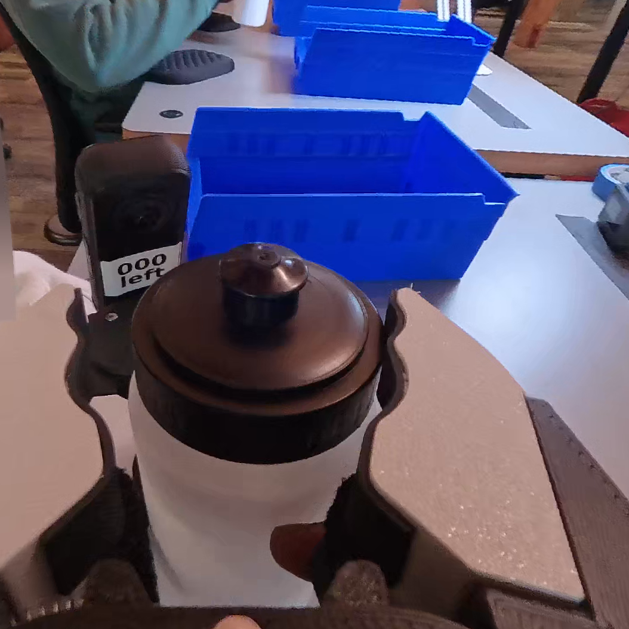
I want to know how far the spot at x=360, y=299 is from the camera. (Unit: centimeters) Format: JSON
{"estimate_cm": 13.4}

I want to know how far the spot at x=190, y=403 is from the camera. (Unit: centimeters) Format: JSON
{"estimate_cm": 10.2}

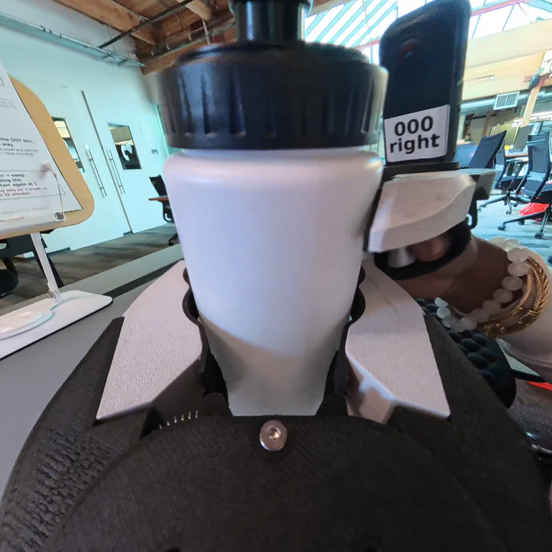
I want to know how far the spot at x=61, y=481 is from the camera. (Unit: centimeters) Format: JSON
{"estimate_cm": 4.6}

I want to know how far the spot at x=325, y=282 is from the camera. (Unit: centimeters) Format: JSON
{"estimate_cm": 7.2}

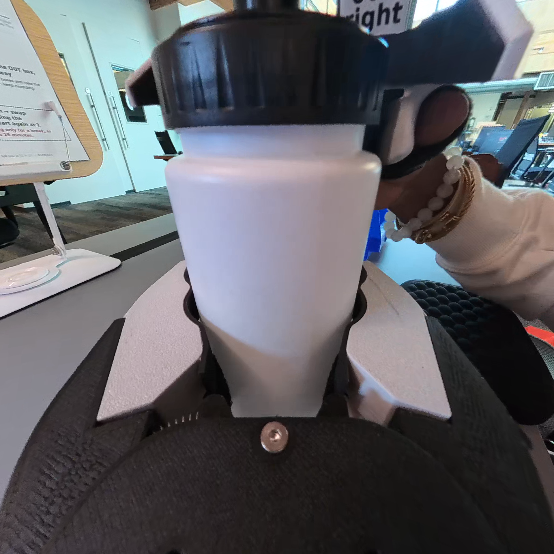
I want to know how far the spot at x=288, y=447 is from the camera. (Unit: centimeters) Format: JSON
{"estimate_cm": 4.8}

I want to know how far the spot at x=394, y=78 is from the camera. (Unit: centimeters) Format: JSON
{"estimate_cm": 8.2}

